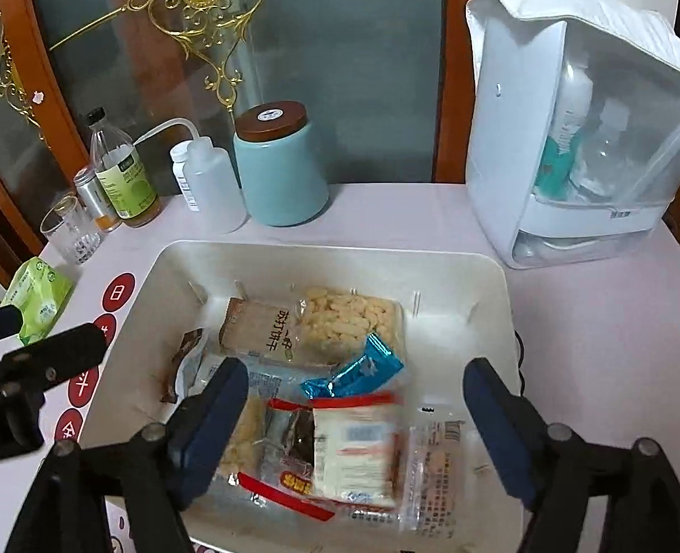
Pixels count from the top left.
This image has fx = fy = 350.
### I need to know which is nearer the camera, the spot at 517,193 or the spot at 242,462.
the spot at 242,462

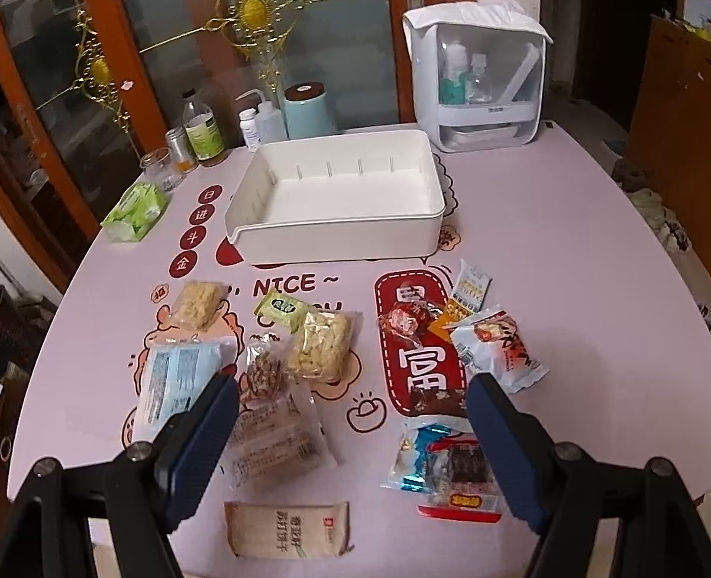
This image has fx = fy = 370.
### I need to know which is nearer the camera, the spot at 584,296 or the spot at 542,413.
the spot at 542,413

